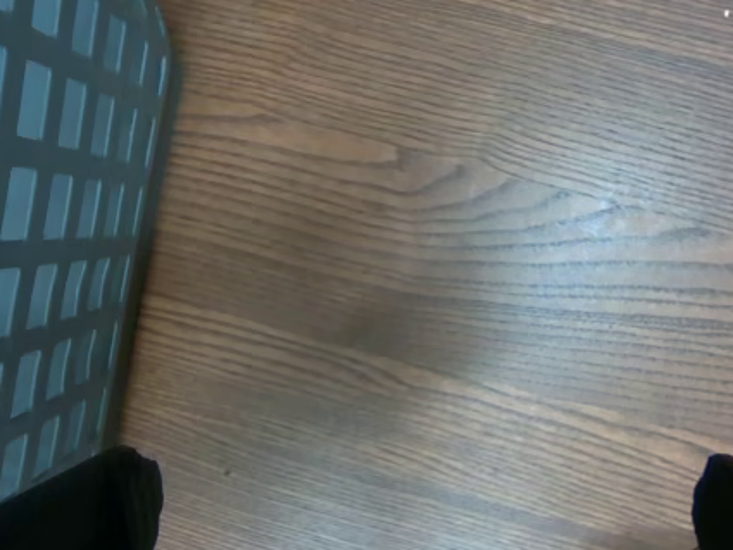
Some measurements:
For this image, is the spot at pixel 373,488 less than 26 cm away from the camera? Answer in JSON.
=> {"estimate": false}
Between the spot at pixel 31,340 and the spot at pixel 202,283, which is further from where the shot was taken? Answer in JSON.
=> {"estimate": "spot at pixel 202,283"}
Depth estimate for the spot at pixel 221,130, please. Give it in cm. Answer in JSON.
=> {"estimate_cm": 34.4}
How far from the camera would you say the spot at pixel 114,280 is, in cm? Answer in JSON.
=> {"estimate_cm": 30.3}
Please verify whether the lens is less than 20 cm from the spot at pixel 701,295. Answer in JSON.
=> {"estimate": false}
